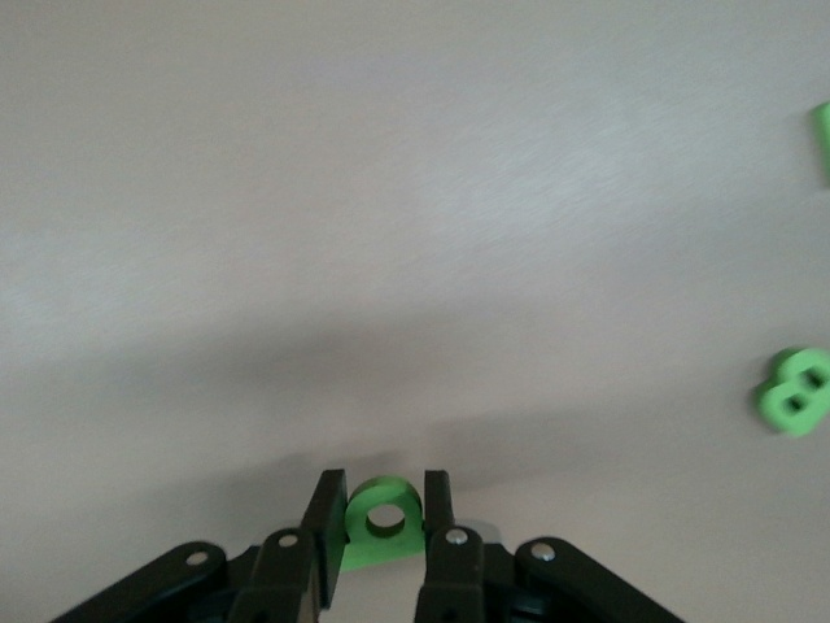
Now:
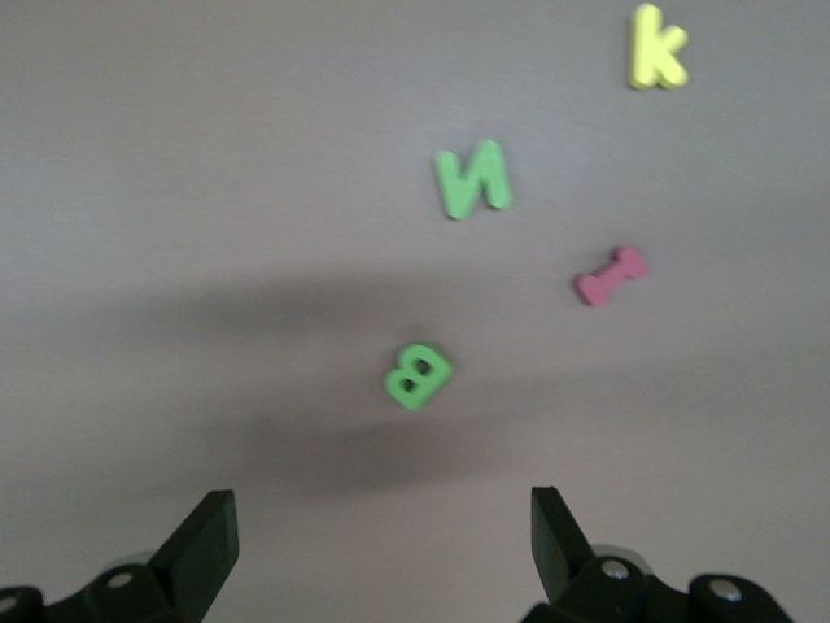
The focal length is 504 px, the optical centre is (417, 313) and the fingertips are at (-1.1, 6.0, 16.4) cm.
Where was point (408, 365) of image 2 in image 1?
[794, 376]
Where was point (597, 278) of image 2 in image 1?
out of view
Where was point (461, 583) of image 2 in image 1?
out of view
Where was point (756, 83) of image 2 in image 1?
out of view
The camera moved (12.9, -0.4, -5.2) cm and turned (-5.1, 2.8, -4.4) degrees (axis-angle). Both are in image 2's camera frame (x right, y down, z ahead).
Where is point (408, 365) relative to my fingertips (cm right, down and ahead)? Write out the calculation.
Match in image 1: (794, 376)
Lens distortion: small
With the camera's turn undone = (794, 376) rotated by (5.1, -2.8, 4.4) degrees = (750, 356)
Disparity in x = 750 − 408 = 342 px
Pixels from centre = 750 − 417 = 333 px
Depth = (focal length × move right − pixels from centre × move ahead) ÷ disparity = (504 × 12.9 − 333 × (-5.2)) ÷ 342 = (6501.6 − (-1731.6)) ÷ 342 = 8233.2 ÷ 342 = 24.1 cm
Right of the camera = (x − centre x) × depth ÷ focal length = (408 − 417) × 24.1 ÷ 504 = -0.4 cm
Down from the camera = (y − centre y) × depth ÷ focal length = (365 − 313) × 24.1 ÷ 504 = 2.5 cm
Offset = (right, down, depth) − fingertips = (-0.4, 2.5, 24.1) − (-1.1, 6.0, 16.4) = (0.7, -3.5, 7.7) cm
Is that point where the fingertips would close? no
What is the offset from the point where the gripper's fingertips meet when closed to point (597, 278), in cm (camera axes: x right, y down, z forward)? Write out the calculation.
Match in image 1: out of view, so can't triangulate
Depth ≈ 24.3 cm
Right of the camera = (x − centre x) × depth ÷ focal length = (597 − 417) × 24.3 ÷ 504 = 8.7 cm
Down from the camera = (y − centre y) × depth ÷ focal length = (278 − 313) × 24.3 ÷ 504 = -1.7 cm
Offset = (right, down, depth) − fingertips = (8.7, -1.7, 24.3) − (-1.1, 6.0, 16.4) = (9.8, -7.7, 7.9) cm
Is that point where the fingertips would close? no
